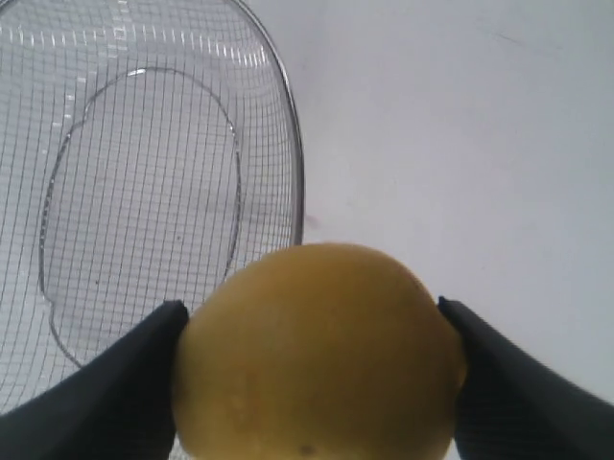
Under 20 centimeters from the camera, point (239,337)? yes
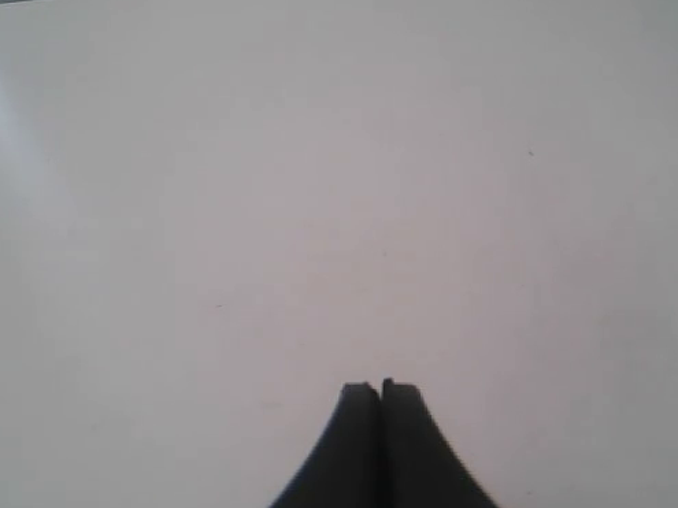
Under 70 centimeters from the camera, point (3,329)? yes
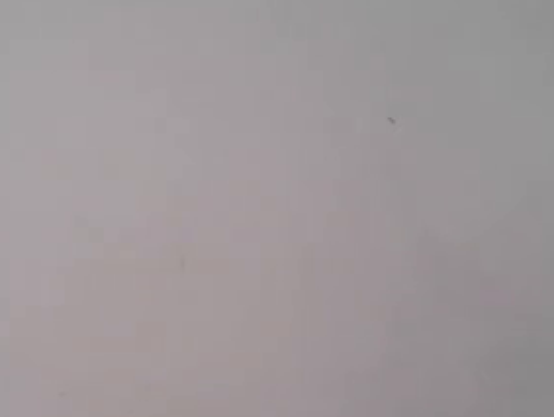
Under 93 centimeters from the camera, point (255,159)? yes
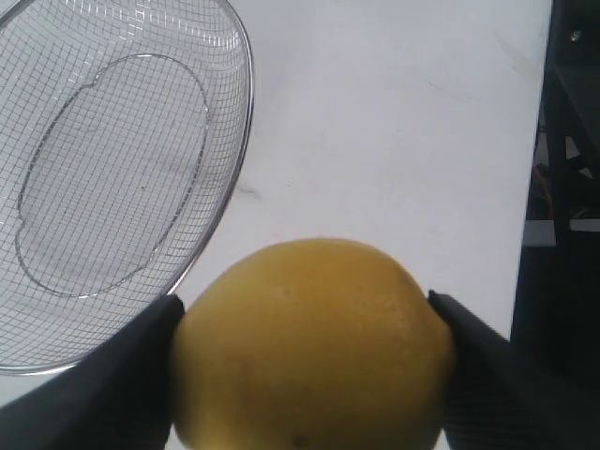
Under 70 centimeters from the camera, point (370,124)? yes
